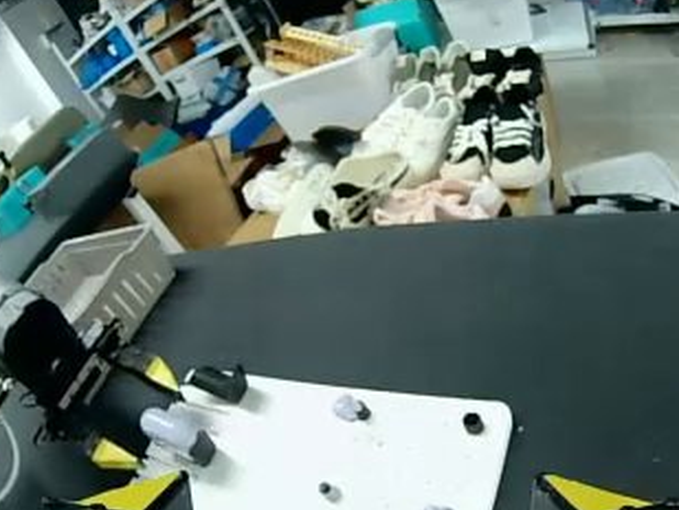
Which of the surface at [201, 150] or the surface at [25, 416] is the shorter distance from the camera?
(a) the surface at [25, 416]
(b) the surface at [201, 150]
Answer:
a
Which is farther out, the surface at [64, 91] or the surface at [139, 218]?
(a) the surface at [64, 91]
(b) the surface at [139, 218]
Answer:
a
Between the surface at [220, 278] and the surface at [328, 102], how much farther out is the latter?
(a) 0.41 m
(b) 0.24 m
(c) 0.71 m
Answer:
c
How far from the camera would you say the surface at [658, 3] is?
(a) 3.46 m
(b) 0.72 m
(c) 2.05 m
(d) 1.21 m
Answer:
c
